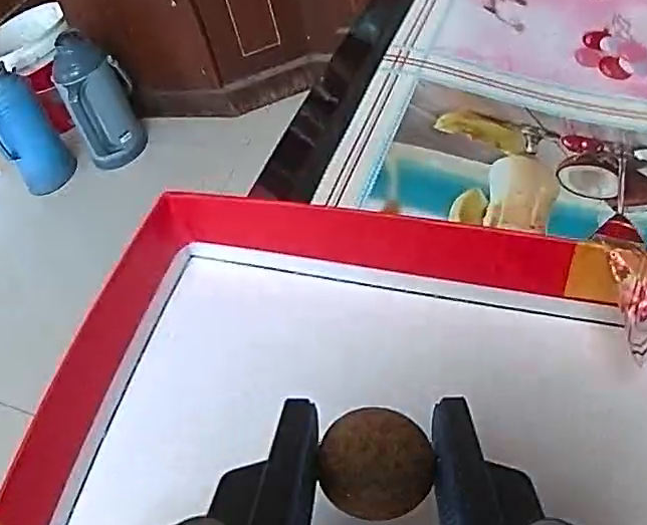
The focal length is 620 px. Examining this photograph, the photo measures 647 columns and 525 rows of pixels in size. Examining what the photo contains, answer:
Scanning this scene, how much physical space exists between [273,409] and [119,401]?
0.159ft

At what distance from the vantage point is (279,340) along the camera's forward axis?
18.4 cm

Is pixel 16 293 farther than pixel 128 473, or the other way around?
pixel 16 293

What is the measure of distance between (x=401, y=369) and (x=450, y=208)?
69 mm

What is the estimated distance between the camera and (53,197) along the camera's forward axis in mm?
1521

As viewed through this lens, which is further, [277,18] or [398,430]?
[277,18]

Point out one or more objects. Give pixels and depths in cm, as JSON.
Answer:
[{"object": "red-rimmed tray", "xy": [358, 231], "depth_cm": 18.1}, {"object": "round brown fruit", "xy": [375, 464], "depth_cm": 10.7}]

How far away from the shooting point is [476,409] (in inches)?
6.38

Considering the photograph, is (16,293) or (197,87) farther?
(197,87)

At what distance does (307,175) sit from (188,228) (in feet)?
0.19

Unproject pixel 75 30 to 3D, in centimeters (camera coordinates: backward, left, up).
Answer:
(-147.0, 66.6, 61.1)

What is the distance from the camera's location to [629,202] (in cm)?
21.3

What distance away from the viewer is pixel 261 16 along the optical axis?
1.42 metres

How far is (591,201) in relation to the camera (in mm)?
216

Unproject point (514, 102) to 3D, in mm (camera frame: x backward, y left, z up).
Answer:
(-253, -82, 70)

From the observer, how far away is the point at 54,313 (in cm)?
125.9

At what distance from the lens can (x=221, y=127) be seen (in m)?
1.54

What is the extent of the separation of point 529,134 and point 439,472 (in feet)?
0.57
